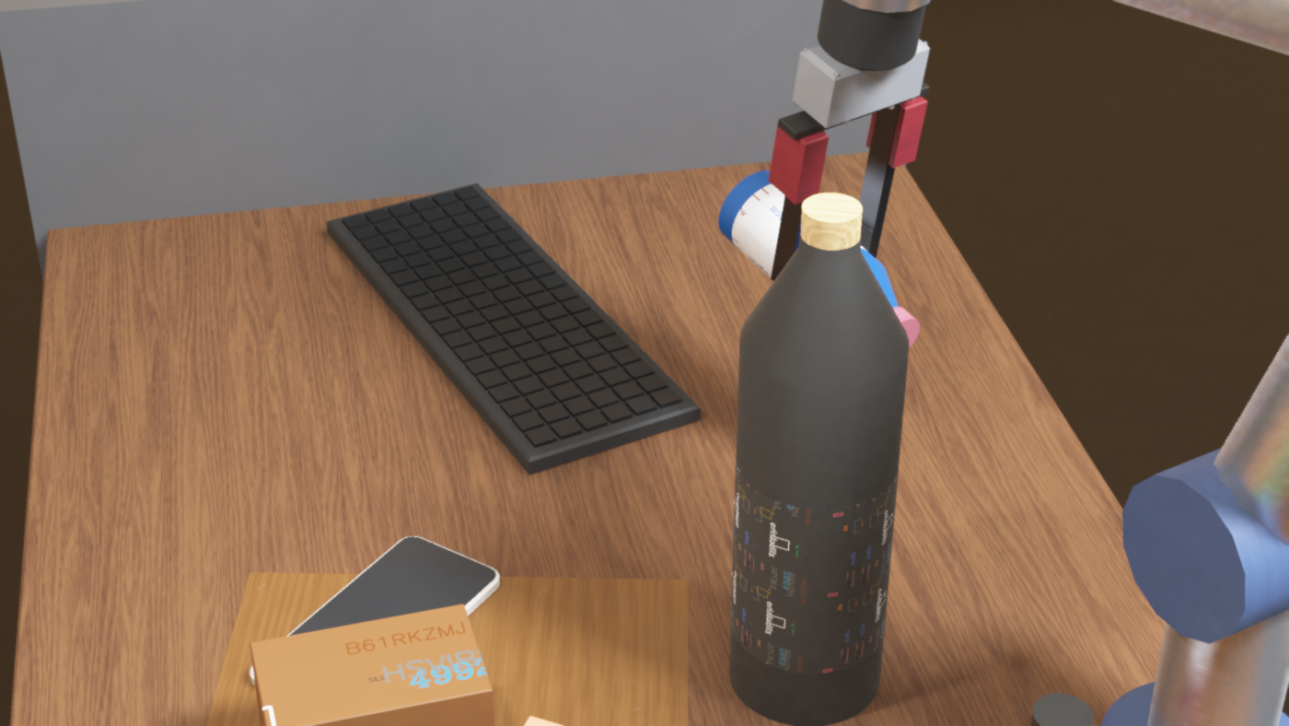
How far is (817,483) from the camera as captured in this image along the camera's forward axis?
1085mm

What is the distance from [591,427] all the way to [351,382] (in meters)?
0.188

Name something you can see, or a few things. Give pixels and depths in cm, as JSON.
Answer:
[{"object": "bottle", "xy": [816, 478], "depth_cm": 108.3}]

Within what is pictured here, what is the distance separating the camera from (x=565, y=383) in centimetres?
143.5

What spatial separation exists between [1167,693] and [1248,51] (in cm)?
255.9

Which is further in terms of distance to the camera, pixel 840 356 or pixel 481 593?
pixel 481 593

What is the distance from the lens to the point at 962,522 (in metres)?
1.335

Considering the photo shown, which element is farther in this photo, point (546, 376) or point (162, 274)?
point (162, 274)

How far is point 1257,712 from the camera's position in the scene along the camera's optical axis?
3.493 ft

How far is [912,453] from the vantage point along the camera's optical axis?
1.397 m

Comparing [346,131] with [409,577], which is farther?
[346,131]

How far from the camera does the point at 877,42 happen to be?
3.876ft

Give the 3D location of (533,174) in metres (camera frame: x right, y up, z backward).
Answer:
(-0.090, 0.153, -1.700)

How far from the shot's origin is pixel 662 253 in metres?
1.613

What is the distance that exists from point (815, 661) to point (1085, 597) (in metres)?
0.214

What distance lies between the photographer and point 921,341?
59.48 inches

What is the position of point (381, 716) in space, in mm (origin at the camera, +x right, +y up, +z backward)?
(-136, -182, -1077)

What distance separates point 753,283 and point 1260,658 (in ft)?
2.022
